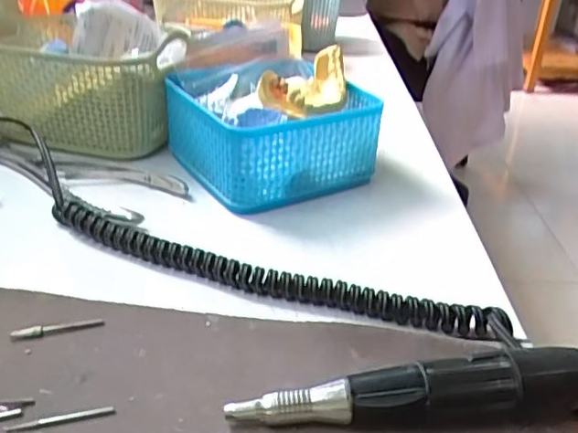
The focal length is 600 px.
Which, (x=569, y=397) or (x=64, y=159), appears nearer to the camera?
(x=569, y=397)

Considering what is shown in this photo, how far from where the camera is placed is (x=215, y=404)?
0.267 m

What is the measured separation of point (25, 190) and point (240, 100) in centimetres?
17.3

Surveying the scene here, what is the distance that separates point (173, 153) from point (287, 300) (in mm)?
196

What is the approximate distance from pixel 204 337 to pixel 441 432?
0.122 m

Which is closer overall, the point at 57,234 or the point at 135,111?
the point at 57,234

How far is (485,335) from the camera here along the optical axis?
0.320 metres

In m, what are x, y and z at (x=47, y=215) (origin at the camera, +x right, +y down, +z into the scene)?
(-0.159, -0.001, 0.395)

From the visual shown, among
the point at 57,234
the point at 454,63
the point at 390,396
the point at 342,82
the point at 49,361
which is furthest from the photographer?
the point at 454,63

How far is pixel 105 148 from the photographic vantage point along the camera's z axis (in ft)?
1.540

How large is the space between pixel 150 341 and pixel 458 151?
1795mm

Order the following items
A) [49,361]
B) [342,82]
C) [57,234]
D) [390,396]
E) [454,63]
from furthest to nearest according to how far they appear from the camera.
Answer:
[454,63]
[342,82]
[57,234]
[49,361]
[390,396]

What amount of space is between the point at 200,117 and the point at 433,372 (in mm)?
250

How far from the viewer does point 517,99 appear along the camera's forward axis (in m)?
2.724

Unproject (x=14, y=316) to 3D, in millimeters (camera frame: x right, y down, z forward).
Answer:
(-141, 51, 309)

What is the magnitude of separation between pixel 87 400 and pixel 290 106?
25.9cm

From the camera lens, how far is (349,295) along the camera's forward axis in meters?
0.331

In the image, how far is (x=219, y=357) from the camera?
11.52 inches

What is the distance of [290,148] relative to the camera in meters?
0.407

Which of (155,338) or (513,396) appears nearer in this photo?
(513,396)

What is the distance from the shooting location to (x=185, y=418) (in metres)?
0.258

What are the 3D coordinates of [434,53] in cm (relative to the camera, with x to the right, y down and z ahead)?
(42.8, -47.9, 176.4)

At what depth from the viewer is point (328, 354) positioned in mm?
292
